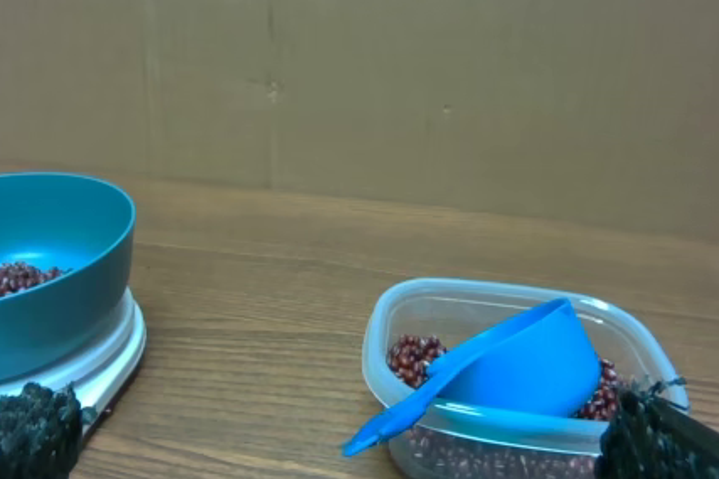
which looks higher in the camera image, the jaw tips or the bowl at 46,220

The bowl at 46,220

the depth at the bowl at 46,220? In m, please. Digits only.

0.394

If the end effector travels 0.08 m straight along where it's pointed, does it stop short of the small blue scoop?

Yep

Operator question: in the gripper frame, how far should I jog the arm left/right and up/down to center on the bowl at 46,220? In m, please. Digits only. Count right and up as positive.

[-0.220, -0.095]

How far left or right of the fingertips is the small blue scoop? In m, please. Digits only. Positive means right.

0.082

